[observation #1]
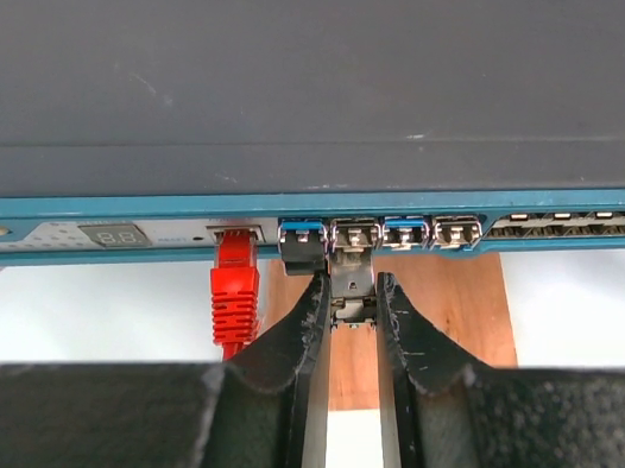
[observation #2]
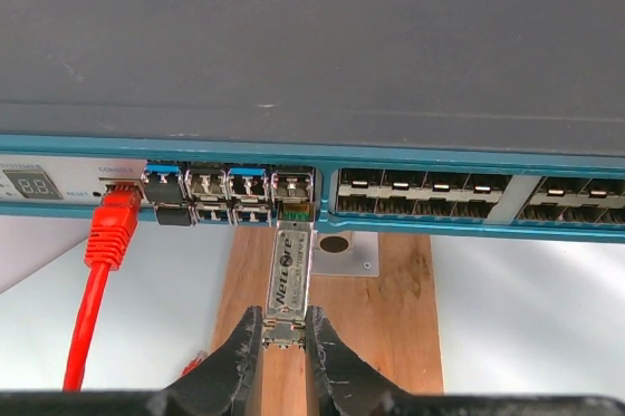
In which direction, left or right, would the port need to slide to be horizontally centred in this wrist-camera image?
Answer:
right
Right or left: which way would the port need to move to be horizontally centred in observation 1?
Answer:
left
